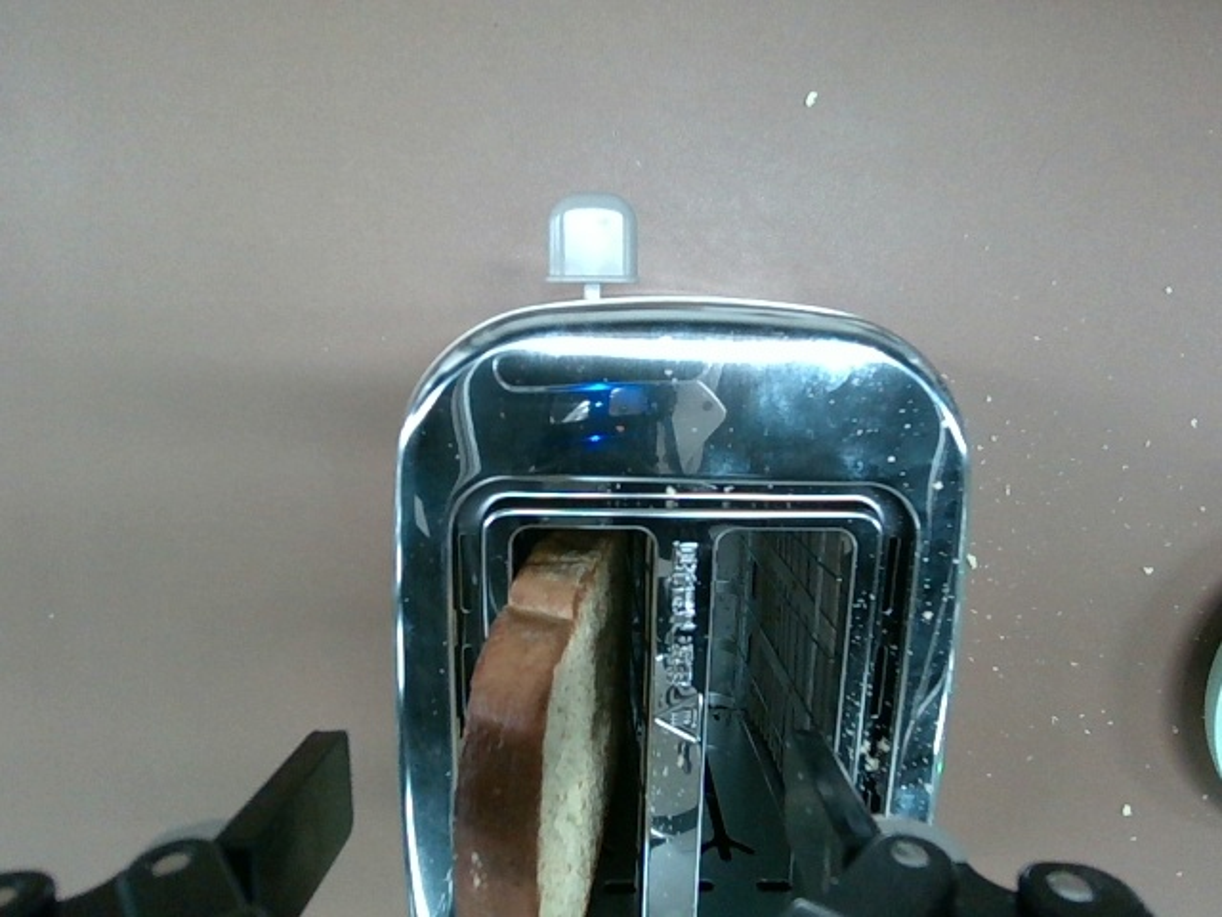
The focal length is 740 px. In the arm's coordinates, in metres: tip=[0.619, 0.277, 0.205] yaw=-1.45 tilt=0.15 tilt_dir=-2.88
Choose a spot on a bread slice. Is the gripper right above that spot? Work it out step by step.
Bread slice: at (545, 705)
Spot straight below the gripper: (571, 742)
Gap right in the picture ~ -0.004 m
Gap up in the picture ~ 0.014 m
Picture right, in the arm's axes = (cos(yaw), sin(yaw)) = (cos(-1.45), sin(-1.45)) = (0.121, -0.993)
Picture up, in the arm's axes = (-sin(yaw), cos(yaw)) = (0.993, 0.121)
Move = gap right * picture right + gap up * picture up = -0.004 * (0.121, -0.993) + 0.014 * (0.993, 0.121) = (0.013, 0.006) m
New position = tip + move = (0.619, 0.277) + (0.013, 0.006) = (0.632, 0.283) m
Distance to move = sqrt(0.013**2 + 0.006**2) = 0.014 m
Lined up (within 0.02 m)? 0.014 < 0.02, so yes
